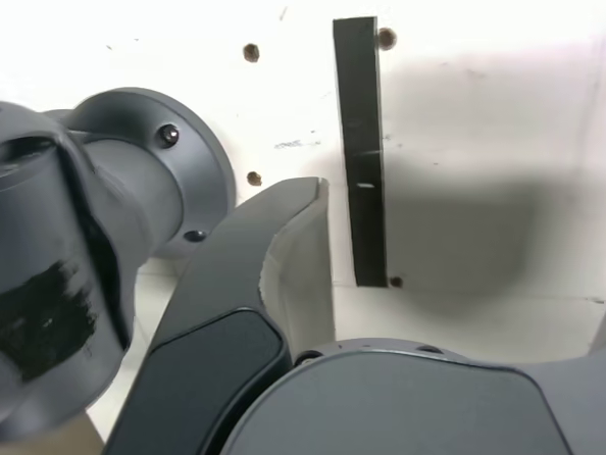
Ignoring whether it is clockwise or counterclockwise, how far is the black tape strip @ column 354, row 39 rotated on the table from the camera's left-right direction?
82 degrees.

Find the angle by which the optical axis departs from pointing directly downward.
34 degrees.

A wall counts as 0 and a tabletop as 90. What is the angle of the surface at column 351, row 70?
90 degrees.

